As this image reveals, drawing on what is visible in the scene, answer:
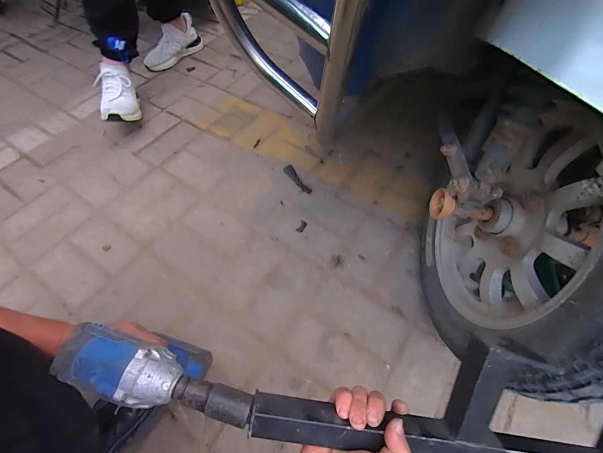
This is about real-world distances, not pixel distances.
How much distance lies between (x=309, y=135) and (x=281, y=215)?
32.2 centimetres

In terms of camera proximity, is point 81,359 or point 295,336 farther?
point 295,336

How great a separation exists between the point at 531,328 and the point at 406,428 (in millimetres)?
180

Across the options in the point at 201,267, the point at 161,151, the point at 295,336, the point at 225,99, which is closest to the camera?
the point at 295,336

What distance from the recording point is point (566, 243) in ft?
1.07

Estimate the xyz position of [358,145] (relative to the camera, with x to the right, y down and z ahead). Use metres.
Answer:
(0.174, -0.246, 0.877)

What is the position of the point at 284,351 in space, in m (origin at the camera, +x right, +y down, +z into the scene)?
(-0.032, 0.241, 0.557)

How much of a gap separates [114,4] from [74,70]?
21.91 inches

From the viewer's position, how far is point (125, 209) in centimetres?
77.5

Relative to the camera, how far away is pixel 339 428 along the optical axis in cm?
29.2

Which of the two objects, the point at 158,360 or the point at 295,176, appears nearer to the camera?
the point at 158,360

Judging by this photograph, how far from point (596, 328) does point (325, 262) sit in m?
0.46

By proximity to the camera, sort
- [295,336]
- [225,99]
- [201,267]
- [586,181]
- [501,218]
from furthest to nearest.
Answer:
1. [225,99]
2. [201,267]
3. [295,336]
4. [501,218]
5. [586,181]

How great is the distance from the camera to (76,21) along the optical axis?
1.38m

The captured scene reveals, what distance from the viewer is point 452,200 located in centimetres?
41.9

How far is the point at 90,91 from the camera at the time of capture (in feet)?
3.40

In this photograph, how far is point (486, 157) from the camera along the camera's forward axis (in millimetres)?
367

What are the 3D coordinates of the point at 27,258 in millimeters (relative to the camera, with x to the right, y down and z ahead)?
(-668, 77, 703)

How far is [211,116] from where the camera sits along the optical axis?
96.3 centimetres

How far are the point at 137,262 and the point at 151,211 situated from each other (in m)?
0.16

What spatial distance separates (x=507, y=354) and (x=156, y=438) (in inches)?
21.97

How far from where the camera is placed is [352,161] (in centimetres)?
83.4

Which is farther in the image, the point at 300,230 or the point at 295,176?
the point at 295,176
